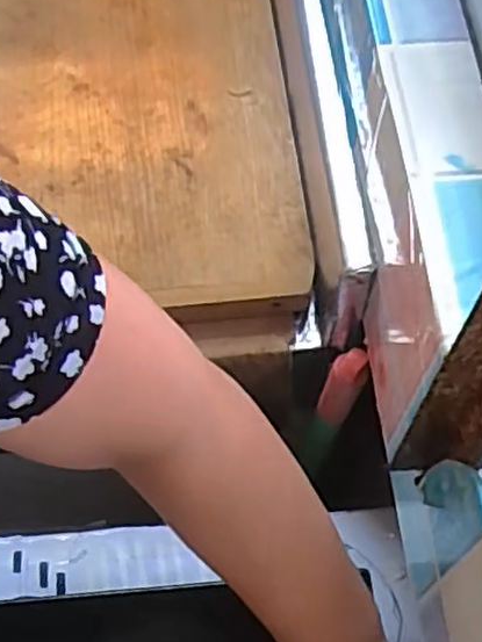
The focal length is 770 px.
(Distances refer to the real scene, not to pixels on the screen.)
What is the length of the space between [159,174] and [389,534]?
1.133ft

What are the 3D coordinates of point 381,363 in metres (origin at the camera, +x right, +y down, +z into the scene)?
(0.097, 0.031, 0.532)

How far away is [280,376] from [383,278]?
5.07 inches

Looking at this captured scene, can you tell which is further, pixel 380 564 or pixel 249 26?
pixel 249 26

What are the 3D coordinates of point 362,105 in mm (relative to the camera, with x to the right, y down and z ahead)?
(86, -148, 564)

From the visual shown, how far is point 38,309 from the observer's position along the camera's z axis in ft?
0.934

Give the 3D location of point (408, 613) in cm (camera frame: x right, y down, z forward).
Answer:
(13.0, 22.7, 57.1)

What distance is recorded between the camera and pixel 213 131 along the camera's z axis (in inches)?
26.18

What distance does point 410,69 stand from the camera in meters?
0.481

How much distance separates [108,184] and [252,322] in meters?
0.161

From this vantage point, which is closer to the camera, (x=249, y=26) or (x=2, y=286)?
(x=2, y=286)

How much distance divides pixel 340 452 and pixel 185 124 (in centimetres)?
29.8

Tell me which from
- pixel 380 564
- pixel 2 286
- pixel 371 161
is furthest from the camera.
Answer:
pixel 380 564

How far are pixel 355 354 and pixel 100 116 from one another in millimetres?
302

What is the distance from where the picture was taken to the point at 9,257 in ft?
0.906

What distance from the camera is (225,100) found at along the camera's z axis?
0.678m

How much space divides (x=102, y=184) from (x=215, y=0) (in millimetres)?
225

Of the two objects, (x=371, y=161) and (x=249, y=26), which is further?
(x=249, y=26)

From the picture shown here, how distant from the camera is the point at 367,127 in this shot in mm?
566

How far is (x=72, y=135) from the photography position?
2.153 feet

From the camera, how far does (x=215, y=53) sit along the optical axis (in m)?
0.703

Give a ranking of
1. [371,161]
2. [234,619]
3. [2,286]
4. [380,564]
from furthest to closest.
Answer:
[234,619]
[380,564]
[371,161]
[2,286]

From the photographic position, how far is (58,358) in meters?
0.294
